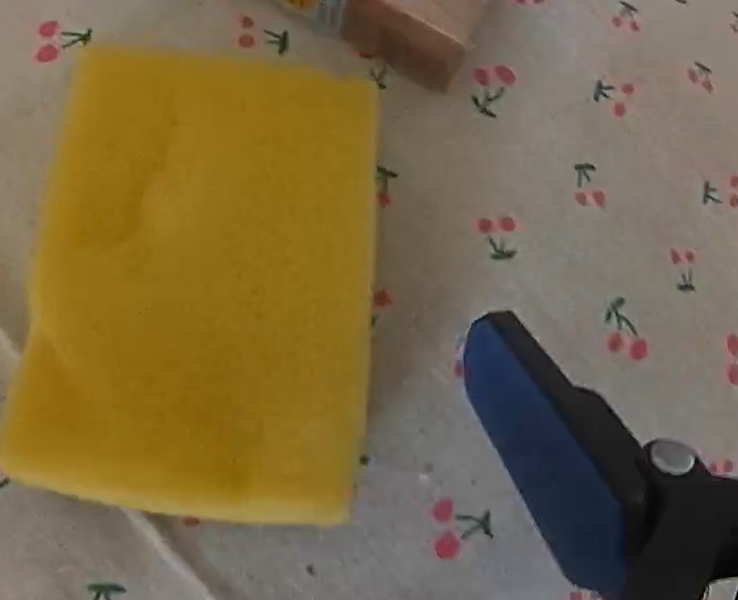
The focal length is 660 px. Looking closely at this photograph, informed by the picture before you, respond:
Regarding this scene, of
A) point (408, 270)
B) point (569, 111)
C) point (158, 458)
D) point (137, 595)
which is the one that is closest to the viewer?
point (158, 458)

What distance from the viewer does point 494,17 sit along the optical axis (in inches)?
6.90

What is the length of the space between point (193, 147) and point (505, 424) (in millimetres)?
73

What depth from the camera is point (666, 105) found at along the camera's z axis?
6.94 inches

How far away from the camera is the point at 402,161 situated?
158 millimetres

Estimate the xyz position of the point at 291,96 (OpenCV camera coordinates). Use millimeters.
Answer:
(-14, -39, 121)

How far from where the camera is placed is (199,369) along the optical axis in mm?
107

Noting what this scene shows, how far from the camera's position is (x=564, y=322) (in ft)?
0.528

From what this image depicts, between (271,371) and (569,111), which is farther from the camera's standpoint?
(569,111)

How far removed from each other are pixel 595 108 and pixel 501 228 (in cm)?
5.1

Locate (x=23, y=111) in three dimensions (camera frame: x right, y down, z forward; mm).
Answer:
(-80, -43, 134)

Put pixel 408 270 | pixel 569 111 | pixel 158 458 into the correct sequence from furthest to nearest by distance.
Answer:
pixel 569 111, pixel 408 270, pixel 158 458

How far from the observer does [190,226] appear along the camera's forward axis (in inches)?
4.39

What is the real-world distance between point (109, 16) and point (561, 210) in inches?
4.99

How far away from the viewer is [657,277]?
17.1 centimetres

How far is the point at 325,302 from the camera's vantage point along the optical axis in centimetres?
11.5

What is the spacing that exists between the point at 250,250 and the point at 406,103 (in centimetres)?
7.0

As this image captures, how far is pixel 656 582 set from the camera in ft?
0.208

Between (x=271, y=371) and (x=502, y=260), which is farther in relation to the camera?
(x=502, y=260)

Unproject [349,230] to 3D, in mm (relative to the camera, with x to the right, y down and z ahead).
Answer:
(-4, -12, 118)

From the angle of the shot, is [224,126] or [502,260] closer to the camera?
[224,126]

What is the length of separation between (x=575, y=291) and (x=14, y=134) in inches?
5.59

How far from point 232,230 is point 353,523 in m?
0.070
